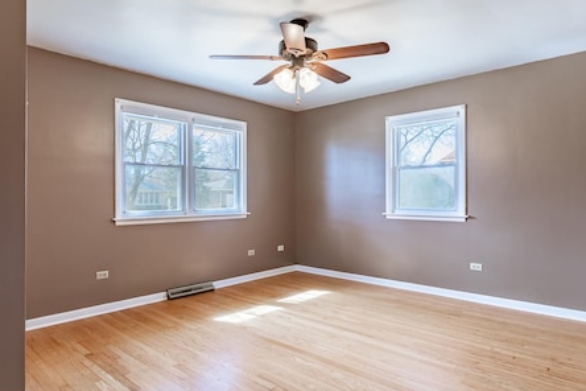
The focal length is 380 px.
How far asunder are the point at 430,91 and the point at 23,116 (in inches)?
174

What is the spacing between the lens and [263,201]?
5.73 m

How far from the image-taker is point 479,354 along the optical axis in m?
3.05

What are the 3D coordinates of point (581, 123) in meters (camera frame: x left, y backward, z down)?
(-2.84, -3.95, -0.71)

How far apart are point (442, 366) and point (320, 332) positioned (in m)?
1.06

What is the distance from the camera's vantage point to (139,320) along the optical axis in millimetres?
3648

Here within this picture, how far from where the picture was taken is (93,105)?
3797 mm

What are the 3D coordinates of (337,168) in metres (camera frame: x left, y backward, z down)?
(-0.65, -5.79, -0.41)

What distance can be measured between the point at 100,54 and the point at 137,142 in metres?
0.98

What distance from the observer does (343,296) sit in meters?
4.68

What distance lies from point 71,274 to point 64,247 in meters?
0.28

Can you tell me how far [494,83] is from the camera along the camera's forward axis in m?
4.44

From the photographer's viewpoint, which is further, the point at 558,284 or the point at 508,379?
the point at 558,284

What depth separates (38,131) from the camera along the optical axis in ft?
11.2

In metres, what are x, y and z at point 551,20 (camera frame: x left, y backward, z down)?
(-2.08, -3.21, -1.42)

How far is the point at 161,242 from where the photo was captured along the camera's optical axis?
4.38m

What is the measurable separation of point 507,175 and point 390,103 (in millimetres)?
1717

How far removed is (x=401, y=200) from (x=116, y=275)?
3689 millimetres

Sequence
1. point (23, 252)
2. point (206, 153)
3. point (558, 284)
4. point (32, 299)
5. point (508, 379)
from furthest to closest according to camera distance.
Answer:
point (206, 153), point (558, 284), point (32, 299), point (508, 379), point (23, 252)

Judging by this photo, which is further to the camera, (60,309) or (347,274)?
(347,274)

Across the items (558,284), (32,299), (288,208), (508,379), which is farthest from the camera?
(288,208)

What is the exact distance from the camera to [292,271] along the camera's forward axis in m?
6.14

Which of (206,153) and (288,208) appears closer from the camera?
(206,153)
